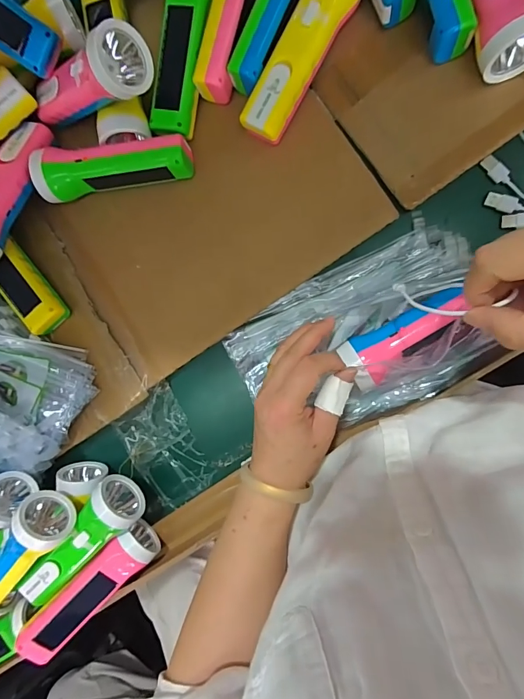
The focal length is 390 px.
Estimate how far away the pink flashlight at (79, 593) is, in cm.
42.3
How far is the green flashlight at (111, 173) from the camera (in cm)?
40.8
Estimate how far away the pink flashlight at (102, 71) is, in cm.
36.8
